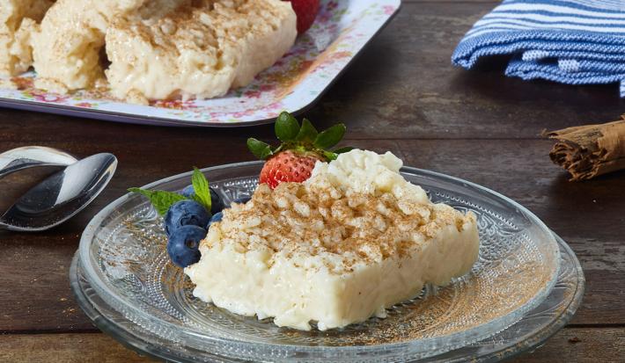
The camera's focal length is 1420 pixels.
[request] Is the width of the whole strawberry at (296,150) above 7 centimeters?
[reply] no
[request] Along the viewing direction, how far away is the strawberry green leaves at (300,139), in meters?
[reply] 0.638 meters
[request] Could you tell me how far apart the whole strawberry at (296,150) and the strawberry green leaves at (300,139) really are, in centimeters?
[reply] 0.8 centimeters
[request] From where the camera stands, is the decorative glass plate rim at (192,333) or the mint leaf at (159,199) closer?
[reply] the decorative glass plate rim
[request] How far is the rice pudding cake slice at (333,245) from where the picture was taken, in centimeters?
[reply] 53.4 centimeters
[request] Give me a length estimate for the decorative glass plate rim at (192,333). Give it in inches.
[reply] 6.7 inches
